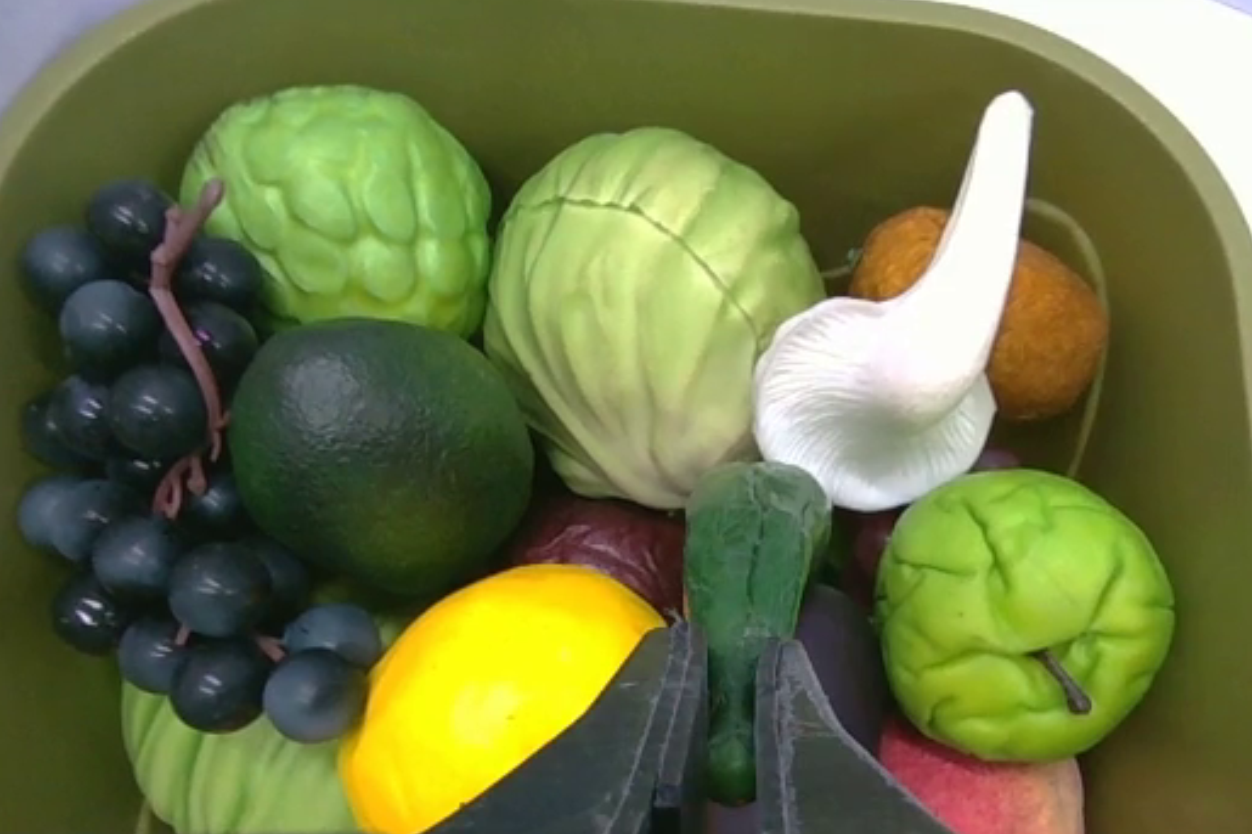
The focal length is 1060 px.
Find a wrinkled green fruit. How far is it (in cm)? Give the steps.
Location: (1017, 599)
Edge pixels: (876, 615), (1175, 615)
Size in the image = 1175 - 876 = 299 px
True size ≈ 6.5 cm
Distance = focal length * true size / size in the image = 1060 * 6.5 / 299 = 23.0 cm
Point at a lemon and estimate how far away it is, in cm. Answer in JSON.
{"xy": [480, 684], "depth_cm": 19.7}
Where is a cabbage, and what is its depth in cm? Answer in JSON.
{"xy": [640, 307], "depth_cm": 24.1}
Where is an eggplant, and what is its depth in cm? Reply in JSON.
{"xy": [842, 655], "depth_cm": 24.2}
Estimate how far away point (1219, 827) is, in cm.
21.6
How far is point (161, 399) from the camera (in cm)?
20.7
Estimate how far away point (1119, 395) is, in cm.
27.7
